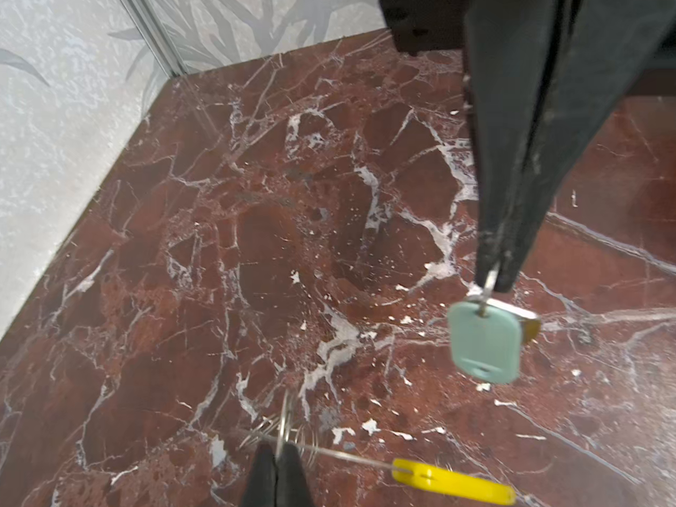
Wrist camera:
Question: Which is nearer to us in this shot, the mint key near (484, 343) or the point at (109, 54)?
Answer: The mint key near (484, 343).

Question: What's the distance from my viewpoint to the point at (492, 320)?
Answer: 12.6 centimeters.

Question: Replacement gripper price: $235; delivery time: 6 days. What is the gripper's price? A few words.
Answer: $235

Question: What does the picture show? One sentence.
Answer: Dark gripper jaws hold a pale green key above a reddish-brown marbled surface, with a yellow-handled tool and some thin wire near the bottom.

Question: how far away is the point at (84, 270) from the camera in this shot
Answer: 43.8 centimeters.

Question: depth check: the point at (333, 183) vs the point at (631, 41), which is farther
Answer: The point at (333, 183).

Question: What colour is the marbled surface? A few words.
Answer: Reddish brown with white veins

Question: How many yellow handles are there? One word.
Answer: One

